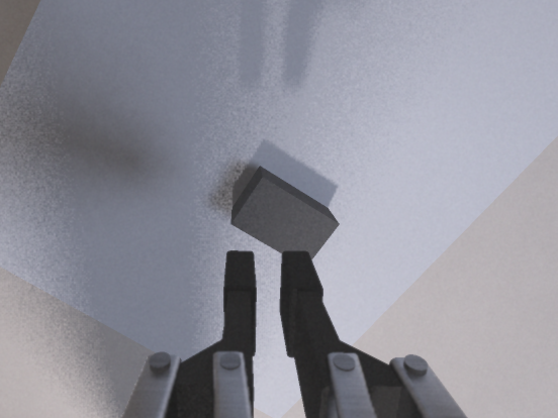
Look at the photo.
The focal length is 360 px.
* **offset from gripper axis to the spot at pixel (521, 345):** Right by 218mm and down by 132mm
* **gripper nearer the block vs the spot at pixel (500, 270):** The block
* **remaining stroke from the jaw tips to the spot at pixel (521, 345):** 125mm
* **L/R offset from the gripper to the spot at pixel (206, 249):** Left by 35mm
